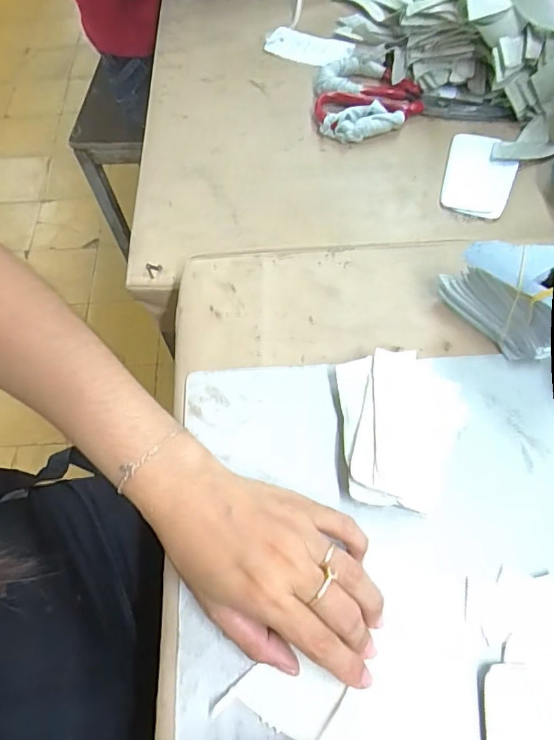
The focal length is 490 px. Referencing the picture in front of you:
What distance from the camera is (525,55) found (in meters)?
0.49

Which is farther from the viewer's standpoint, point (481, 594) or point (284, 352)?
point (284, 352)

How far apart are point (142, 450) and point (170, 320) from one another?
0.27 m

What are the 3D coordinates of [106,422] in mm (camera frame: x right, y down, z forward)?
(-100, 31, 289)

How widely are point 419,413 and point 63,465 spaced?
0.37 m

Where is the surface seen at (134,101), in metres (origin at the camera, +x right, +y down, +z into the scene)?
(-0.232, -0.438, 0.806)

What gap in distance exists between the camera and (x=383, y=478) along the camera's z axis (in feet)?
1.03

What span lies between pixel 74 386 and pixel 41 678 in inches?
6.80

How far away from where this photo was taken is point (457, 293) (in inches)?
14.82

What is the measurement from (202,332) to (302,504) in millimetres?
166

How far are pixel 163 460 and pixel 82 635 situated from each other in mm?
146

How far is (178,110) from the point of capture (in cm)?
55.9

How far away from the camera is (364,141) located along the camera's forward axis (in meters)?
0.52

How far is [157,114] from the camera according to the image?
0.56 metres

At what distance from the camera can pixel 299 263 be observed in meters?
0.42

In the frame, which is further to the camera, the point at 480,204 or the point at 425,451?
the point at 480,204

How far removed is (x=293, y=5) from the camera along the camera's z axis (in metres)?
0.62

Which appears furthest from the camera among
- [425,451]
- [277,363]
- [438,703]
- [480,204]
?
[480,204]

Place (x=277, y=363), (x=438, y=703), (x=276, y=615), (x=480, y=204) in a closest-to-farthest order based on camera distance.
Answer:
(x=276, y=615)
(x=438, y=703)
(x=277, y=363)
(x=480, y=204)

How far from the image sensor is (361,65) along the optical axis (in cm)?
56.2

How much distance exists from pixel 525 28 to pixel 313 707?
0.61 meters

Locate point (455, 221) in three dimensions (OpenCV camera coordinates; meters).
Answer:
(0.169, -0.140, 0.469)
